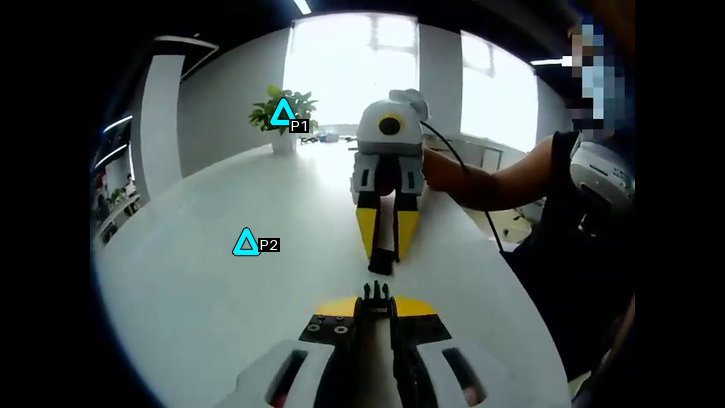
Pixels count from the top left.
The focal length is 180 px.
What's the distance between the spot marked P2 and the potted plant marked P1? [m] Approximately 0.751 m.
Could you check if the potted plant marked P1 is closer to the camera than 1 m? Yes.
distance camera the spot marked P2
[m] Approximately 0.184 m.
